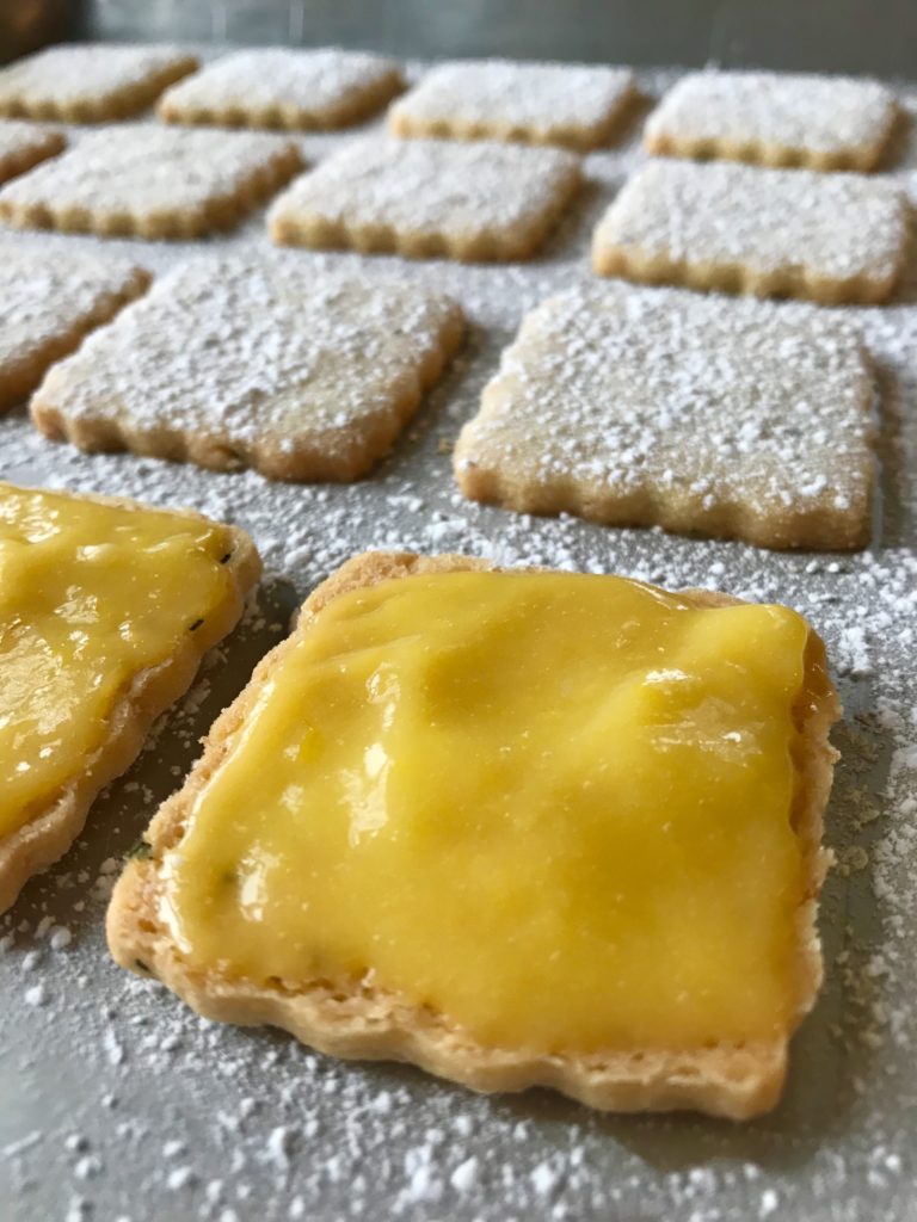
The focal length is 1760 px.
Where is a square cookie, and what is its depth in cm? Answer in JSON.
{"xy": [254, 370], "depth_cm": 22.2}
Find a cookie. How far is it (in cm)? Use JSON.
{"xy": [510, 834], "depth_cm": 16.2}
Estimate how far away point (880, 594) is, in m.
0.20
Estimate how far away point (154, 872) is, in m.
0.17
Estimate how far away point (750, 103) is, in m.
0.28
